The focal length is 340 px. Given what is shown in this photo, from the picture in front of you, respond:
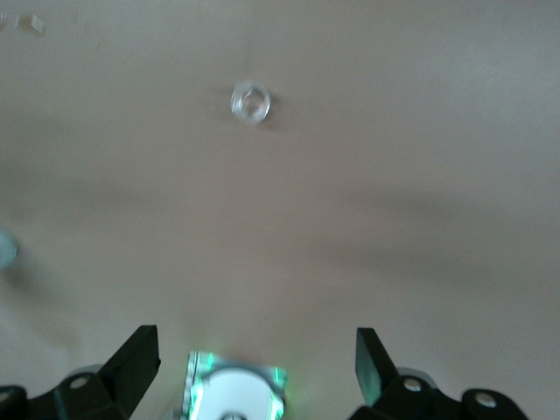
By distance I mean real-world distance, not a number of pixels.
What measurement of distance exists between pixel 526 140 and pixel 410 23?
23.8 cm

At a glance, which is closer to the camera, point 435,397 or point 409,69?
point 435,397

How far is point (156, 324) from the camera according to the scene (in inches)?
25.01

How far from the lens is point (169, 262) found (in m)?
0.585

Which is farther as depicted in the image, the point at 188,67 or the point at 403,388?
the point at 188,67

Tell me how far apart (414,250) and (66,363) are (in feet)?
2.333

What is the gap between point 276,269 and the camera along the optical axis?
22.82 inches

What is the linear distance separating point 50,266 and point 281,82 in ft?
1.686

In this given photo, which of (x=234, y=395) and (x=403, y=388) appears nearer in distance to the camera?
(x=403, y=388)

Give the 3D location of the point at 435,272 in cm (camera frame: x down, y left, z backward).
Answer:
(10.3, -25.8, -56.8)

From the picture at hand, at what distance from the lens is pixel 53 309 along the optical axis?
63.3 centimetres

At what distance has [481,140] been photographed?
0.486 meters

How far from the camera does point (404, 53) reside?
0.450 metres

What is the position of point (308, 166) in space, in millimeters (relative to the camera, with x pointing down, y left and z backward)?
(-68, -40, -512)

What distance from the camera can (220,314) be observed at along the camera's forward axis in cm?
62.0

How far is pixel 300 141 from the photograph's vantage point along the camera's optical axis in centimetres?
49.9

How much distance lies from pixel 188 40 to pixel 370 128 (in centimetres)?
27.9
